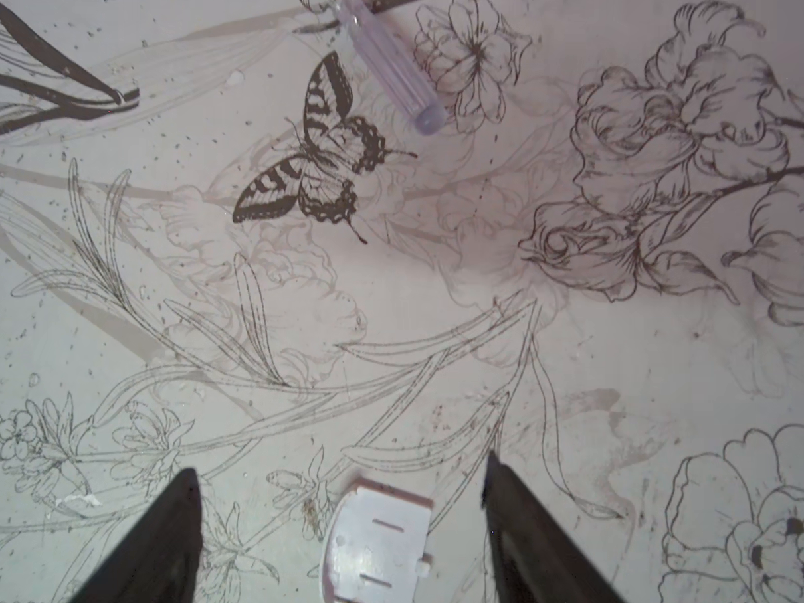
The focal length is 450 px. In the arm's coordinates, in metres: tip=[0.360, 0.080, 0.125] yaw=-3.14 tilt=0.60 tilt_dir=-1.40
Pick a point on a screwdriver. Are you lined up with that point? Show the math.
Screwdriver: pixel (407, 87)
Spot straight below the gripper: (365, 387)
Offset right in the image: about 0.021 m
Offset up in the image: about 0.126 m
Image right, in the arm's axes = (cos(yaw), sin(yaw)) = (cos(-3.14), sin(-3.14)) = (-1.000, -0.002)
Image up, in the arm's axes = (-sin(yaw), cos(yaw)) = (0.002, -1.000)
Move = offset right * image right + offset up * image up = 0.021 * (-1.000, -0.002) + 0.126 * (0.002, -1.000) = (-0.021, -0.126) m
Goal = tip + move = (0.360, 0.080) + (-0.021, -0.126) = (0.339, -0.046) m
Distance to move = sqrt((-0.021)^2 + (-0.126)^2) = 0.128 m
Lined up (within 0.02 m)? 0.128 >= 0.02, so no
